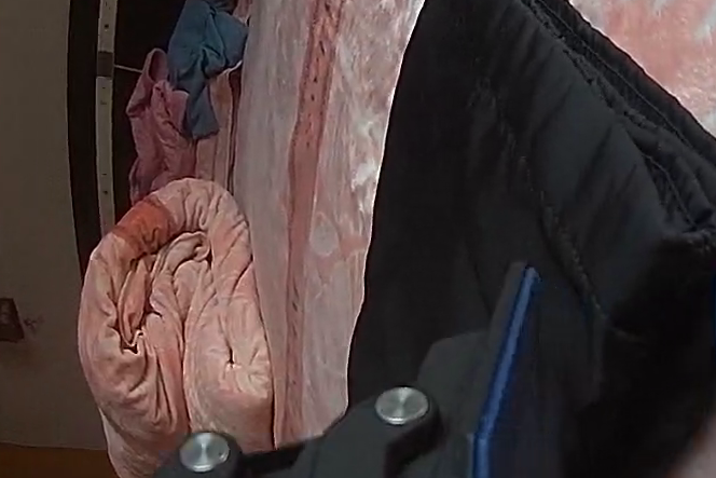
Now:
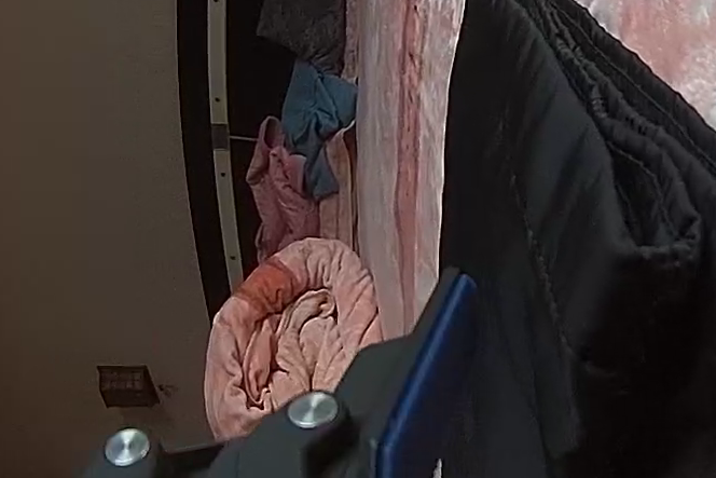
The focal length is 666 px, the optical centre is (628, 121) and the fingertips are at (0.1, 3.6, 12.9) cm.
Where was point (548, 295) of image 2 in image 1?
[575, 268]
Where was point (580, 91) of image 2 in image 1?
[590, 85]
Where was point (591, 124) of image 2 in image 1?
[615, 121]
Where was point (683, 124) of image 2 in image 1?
[678, 125]
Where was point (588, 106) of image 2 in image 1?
[601, 103]
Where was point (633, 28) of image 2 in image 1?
[624, 30]
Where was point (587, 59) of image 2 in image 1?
[574, 51]
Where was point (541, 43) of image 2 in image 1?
[545, 34]
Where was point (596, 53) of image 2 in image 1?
[583, 46]
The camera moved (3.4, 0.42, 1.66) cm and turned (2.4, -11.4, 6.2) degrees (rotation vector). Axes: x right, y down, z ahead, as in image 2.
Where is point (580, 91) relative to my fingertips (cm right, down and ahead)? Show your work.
Match in image 1: (590, 85)
Lens distortion: small
Corrected for the turn = (590, 85) rotated by (-2.4, 11.4, -6.2) degrees = (721, 110)
Disparity in x = 721 - 580 = 141 px
Pixels from centre = 721 - 628 = 93 px
Depth = (focal length * move right - pixels from centre * move ahead) / disparity = (666 * 3.4 - 93 * 1.66) / 141 = (2264.4 - 154.38) / 141 = 2110.02 / 141 = 15.0 cm
Right of the camera = (x - centre x) * depth / focal length = (580 - 628) * 15.0 / 666 = -1.1 cm
Down from the camera = (y - centre y) * depth / focal length = (91 - 121) * 15.0 / 666 = -0.7 cm
Offset = (right, down, depth) - fingertips = (-1.1, -0.7, 15.0) - (0.1, 3.6, 12.9) = (-1.2, -4.3, 2.1) cm
Between the fingers? no
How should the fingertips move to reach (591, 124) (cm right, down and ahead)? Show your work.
Match in image 1: (615, 121)
Lens distortion: small
Corrected for the turn = (615, 121) rotated by (-2.4, 11.4, -6.2) degrees = (750, 143)
Disparity in x = 750 - 591 = 159 px
Pixels from centre = 750 - 628 = 122 px
Depth = (focal length * move right - pixels from centre * move ahead) / disparity = (666 * 3.4 - 122 * 1.66) / 159 = (2264.4 - 202.52) / 159 = 2061.88 / 159 = 13.0 cm
Right of the camera = (x - centre x) * depth / focal length = (591 - 628) * 13.0 / 666 = -0.7 cm
Down from the camera = (y - centre y) * depth / focal length = (124 - 121) * 13.0 / 666 = 0.1 cm
Offset = (right, down, depth) - fingertips = (-0.7, 0.1, 13.0) - (0.1, 3.6, 12.9) = (-0.8, -3.5, 0.1) cm
Between the fingers? no
